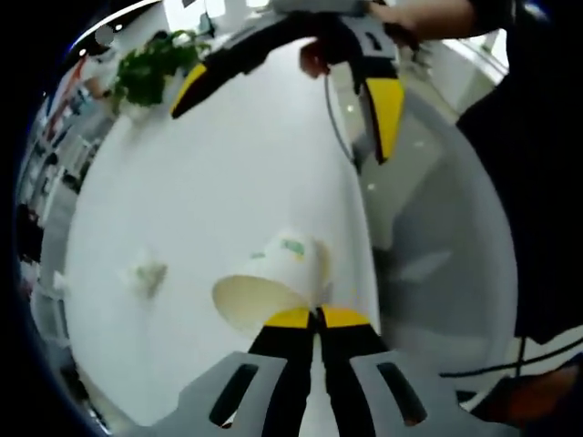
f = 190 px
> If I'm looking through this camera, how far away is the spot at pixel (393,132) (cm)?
Somewhere near 8.0cm.
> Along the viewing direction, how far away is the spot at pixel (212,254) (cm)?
I'd say 28.4cm.
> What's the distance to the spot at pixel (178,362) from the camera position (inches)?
8.4in from the camera.
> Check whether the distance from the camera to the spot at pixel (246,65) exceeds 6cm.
yes
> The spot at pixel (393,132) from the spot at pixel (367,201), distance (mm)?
Just about 256mm.
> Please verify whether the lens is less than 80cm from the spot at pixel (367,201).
yes
